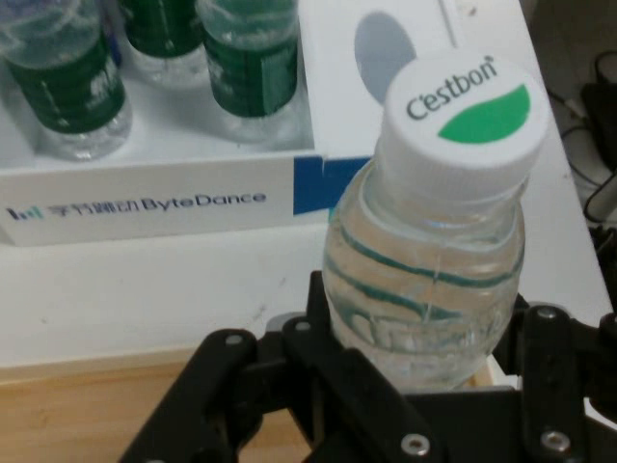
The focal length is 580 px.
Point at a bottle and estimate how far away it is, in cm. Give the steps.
Pixel: (54, 48)
Edge pixels: (21, 89), (111, 60)
Size in the image = √((111 − 21)² + (89 − 60)²) = 95 px
Actual size ≈ 5.5 cm
Depth = focal length × actual size / size in the image = 580 × 5.5 / 95 = 33.6 cm
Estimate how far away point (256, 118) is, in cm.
40.0
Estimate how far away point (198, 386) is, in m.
0.123
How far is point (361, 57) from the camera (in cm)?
37.5
